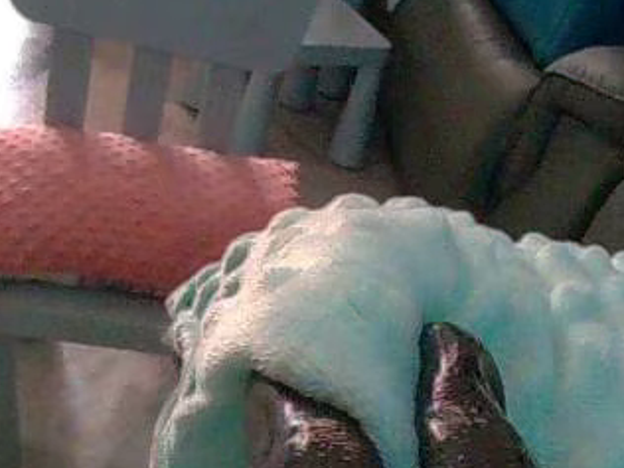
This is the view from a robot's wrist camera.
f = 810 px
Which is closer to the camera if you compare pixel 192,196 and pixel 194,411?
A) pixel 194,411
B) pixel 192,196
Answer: A
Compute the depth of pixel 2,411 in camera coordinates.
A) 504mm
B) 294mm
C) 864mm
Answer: C
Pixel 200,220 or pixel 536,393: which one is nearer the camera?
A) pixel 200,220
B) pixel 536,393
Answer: B
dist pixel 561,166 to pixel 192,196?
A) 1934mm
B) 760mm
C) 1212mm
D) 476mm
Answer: D
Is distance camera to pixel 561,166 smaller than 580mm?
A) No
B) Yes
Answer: A
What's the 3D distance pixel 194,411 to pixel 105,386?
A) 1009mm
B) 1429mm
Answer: A
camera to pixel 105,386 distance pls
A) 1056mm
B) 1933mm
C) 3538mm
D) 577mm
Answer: A
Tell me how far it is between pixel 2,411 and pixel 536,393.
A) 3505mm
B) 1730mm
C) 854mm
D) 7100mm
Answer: C
